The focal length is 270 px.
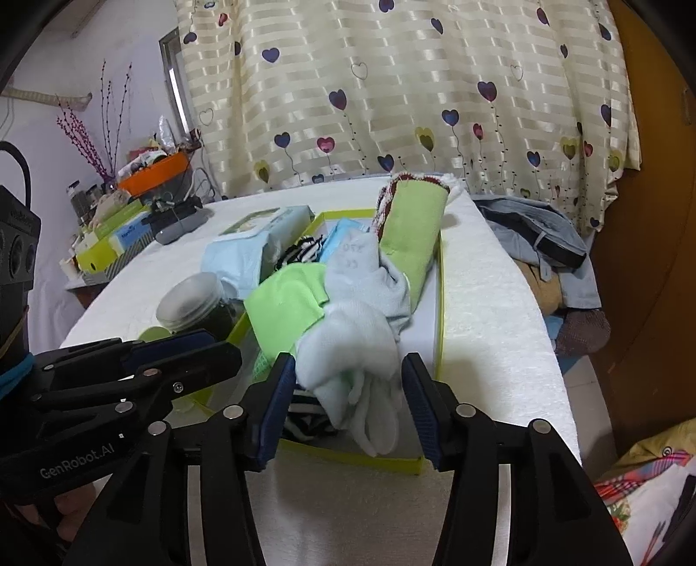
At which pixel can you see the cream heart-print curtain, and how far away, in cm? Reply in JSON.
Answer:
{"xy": [413, 87], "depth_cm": 53.4}

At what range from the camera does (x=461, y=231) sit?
1.033 ft

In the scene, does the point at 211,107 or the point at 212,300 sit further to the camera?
the point at 211,107

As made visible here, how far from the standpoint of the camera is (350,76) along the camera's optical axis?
0.512m

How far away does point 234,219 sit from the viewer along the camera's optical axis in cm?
51.6

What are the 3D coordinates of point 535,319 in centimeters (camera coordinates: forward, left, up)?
(18.6, -16.1, -2.4)

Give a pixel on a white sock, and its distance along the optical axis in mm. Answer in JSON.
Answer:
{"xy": [361, 375], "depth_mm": 115}

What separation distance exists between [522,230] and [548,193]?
29.6cm

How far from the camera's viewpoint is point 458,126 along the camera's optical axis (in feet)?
1.840

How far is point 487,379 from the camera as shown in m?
0.159

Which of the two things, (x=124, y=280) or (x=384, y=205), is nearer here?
(x=384, y=205)

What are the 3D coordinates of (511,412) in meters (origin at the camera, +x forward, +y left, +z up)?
(0.136, -0.107, -0.077)

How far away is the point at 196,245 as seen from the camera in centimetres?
45.8

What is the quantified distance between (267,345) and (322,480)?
98 millimetres

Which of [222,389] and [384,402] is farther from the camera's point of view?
[222,389]

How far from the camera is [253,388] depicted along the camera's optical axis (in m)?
0.091

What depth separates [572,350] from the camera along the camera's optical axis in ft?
1.561

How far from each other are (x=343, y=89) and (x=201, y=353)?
0.733 m

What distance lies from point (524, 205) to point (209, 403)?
733mm
